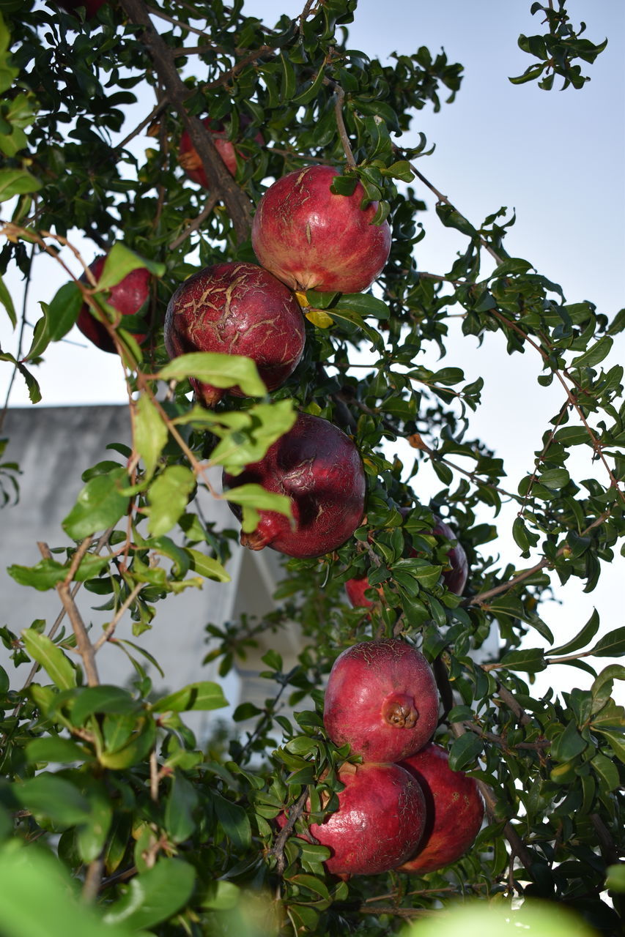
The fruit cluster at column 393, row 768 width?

Approximately 13.4 centimetres.

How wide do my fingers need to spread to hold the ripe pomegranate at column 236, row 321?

Approximately 9.7 centimetres.

